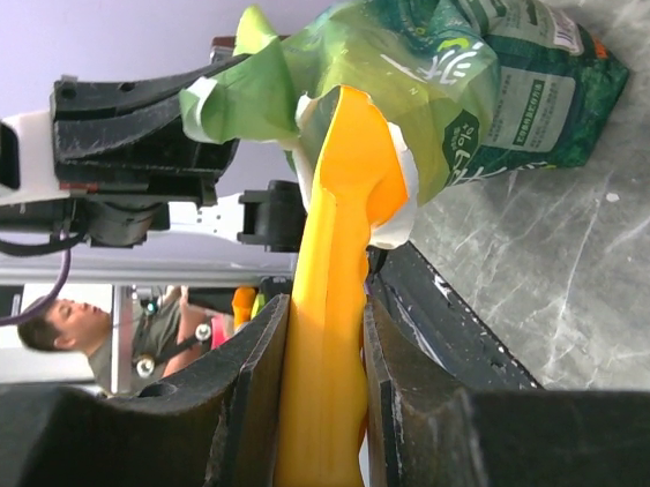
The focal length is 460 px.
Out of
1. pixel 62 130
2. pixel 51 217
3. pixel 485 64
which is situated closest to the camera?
pixel 485 64

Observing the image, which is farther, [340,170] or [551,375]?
[551,375]

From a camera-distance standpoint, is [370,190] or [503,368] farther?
[503,368]

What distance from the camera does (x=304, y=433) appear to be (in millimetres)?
104

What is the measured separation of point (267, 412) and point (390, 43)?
19.0 centimetres

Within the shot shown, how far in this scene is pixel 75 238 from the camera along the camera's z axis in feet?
1.169

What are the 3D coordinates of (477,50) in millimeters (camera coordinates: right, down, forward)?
(69, -88, 203)

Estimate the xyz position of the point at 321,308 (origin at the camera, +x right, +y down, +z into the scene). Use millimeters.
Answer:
(-1, 18, 129)

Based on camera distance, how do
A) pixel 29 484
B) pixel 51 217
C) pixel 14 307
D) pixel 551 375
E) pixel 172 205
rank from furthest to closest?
pixel 14 307
pixel 172 205
pixel 51 217
pixel 551 375
pixel 29 484

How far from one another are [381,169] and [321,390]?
97 mm

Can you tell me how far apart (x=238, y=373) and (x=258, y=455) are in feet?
0.059

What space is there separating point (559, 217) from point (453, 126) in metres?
0.143

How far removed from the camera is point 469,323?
0.381 m

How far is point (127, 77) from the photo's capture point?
729 mm

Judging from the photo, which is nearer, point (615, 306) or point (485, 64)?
point (485, 64)

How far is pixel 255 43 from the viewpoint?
26.2 cm

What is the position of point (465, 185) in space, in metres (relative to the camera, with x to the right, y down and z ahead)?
(0.125, -0.052, 0.398)

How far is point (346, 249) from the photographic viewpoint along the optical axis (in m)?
0.147

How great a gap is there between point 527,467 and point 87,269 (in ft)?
3.042

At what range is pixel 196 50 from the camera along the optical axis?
0.738 metres

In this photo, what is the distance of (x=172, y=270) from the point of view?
2.862ft

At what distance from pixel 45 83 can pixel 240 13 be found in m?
0.318

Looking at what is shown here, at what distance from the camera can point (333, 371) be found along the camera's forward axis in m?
0.115
